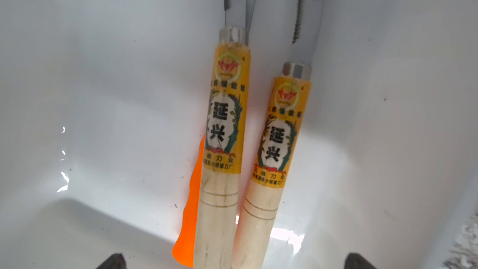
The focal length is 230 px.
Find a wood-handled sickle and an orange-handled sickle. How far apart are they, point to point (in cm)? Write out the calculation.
Wood-handled sickle: pixel (291, 86), depth ≈ 13.3 cm
Orange-handled sickle: pixel (183, 247), depth ≈ 16.6 cm
Difference across the image ≈ 12.4 cm
Depth difference = 16.6 - 13.3 = 3.3 cm
Total distance = √(difference across the image² + depth difference²) = √(12.4² + 3.3²) = 12.8 cm
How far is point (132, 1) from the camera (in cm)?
14.9
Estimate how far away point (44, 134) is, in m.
0.16
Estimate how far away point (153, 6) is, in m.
0.15
